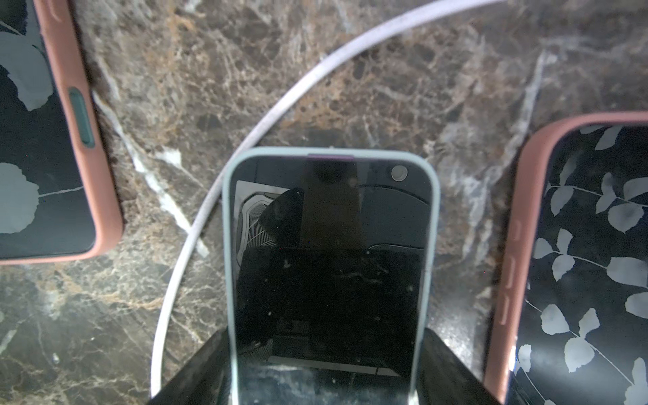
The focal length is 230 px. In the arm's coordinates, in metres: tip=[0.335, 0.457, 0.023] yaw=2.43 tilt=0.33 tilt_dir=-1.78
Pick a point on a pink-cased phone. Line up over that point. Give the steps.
Pink-cased phone: at (532, 194)
Going straight down, the gripper lands at: (321, 337)
Error right in the image ≈ 0.070 m
Error up in the image ≈ 0.058 m
Image right, in the arm's axes = (cos(yaw), sin(yaw)) = (cos(2.43), sin(2.43)) = (-0.757, 0.653)
Image up, in the arm's axes = (-sin(yaw), cos(yaw)) = (-0.653, -0.757)
Move = error right × image right + error up × image up = 0.070 × (-0.757, 0.653) + 0.058 × (-0.653, -0.757) = (-0.091, 0.002) m
Target = tip + move = (0.335, 0.457) + (-0.091, 0.002) = (0.244, 0.459) m
Distance to move = √((-0.091)² + 0.002²) = 0.091 m
Lined up before moving (within 0.02 m)? 0.091 ≥ 0.02, so no
